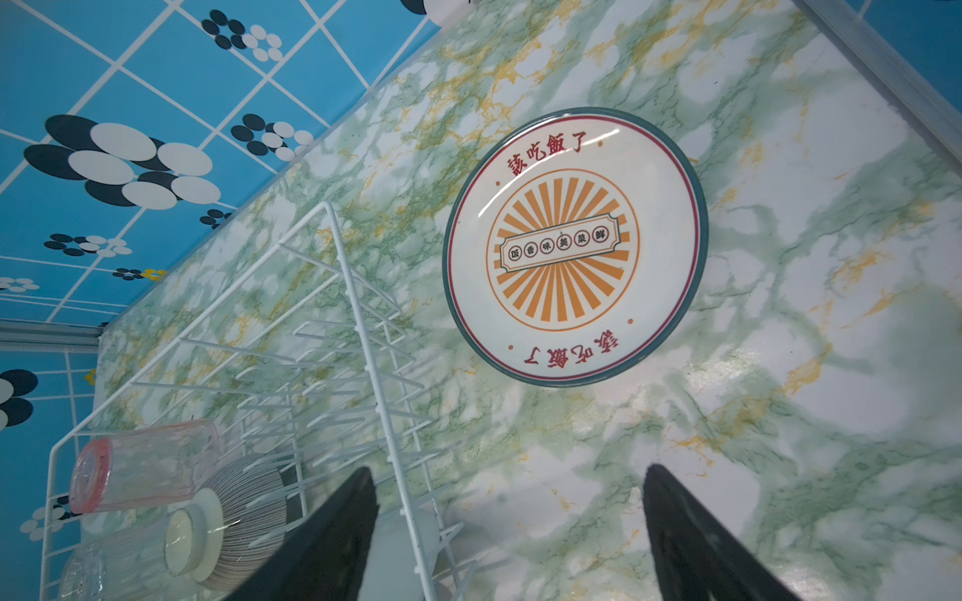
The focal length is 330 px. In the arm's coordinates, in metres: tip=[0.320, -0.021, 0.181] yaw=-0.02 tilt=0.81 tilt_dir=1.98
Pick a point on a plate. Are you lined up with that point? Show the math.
Plate: pixel (576, 239)
Going straight down, the gripper lands at: (599, 421)
Offset right in the image ≈ -0.005 m
Offset up in the image ≈ 0.128 m
Image right, in the arm's axes = (cos(yaw), sin(yaw)) = (cos(-0.02), sin(-0.02)) = (1.000, -0.020)
Image up, in the arm's axes = (-sin(yaw), cos(yaw)) = (0.020, 1.000)
Move = offset right × image right + offset up × image up = -0.005 × (1.000, -0.020) + 0.128 × (0.020, 1.000) = (-0.002, 0.128) m
Goal = tip + move = (0.320, -0.021) + (-0.002, 0.128) = (0.318, 0.107) m
Distance to move = √((-0.002)² + 0.128²) = 0.128 m
Lined up (within 0.02 m)? 0.128 ≥ 0.02, so no
